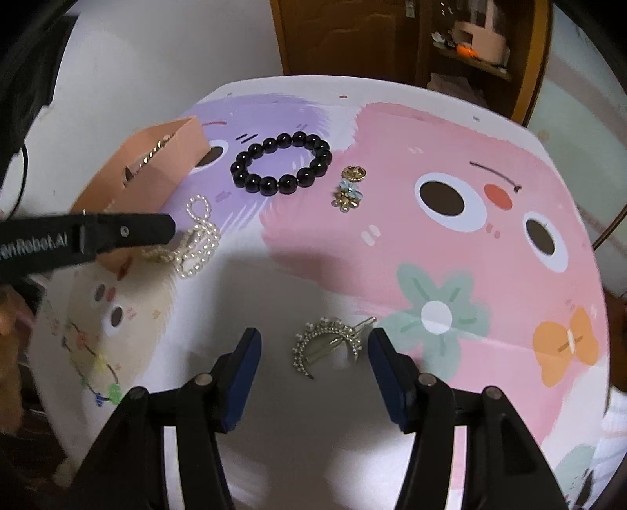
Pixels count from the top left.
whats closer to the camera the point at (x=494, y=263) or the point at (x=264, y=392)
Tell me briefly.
The point at (x=264, y=392) is nearer.

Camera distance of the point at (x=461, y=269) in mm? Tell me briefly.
140 mm or so.

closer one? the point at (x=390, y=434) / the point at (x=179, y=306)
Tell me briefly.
Pretty sure it's the point at (x=390, y=434).

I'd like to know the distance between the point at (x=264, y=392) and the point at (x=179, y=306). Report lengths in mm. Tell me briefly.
Approximately 82 mm.

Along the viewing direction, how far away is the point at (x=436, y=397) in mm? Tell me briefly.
64 mm or so.

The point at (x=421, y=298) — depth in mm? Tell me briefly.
It's 134 mm away.

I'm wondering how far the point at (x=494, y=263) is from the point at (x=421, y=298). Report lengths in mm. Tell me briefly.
Around 71 mm.

